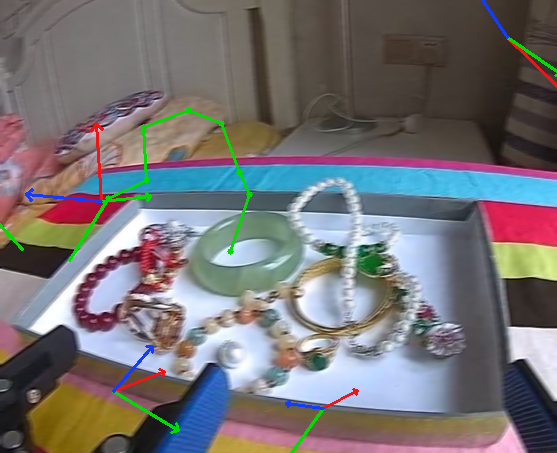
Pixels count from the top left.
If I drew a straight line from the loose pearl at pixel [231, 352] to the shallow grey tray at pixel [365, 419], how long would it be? about 0.084 metres
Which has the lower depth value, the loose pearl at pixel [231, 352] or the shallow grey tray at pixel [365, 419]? the shallow grey tray
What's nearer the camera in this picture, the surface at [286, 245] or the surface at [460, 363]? the surface at [460, 363]
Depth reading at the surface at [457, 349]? about 0.160 metres
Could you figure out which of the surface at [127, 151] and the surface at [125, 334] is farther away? the surface at [127, 151]
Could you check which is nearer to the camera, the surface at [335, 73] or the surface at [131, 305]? the surface at [131, 305]
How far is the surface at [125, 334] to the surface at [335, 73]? about 0.995 metres
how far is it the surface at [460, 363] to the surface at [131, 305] about 0.188 metres
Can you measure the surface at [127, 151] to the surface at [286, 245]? about 0.792 metres
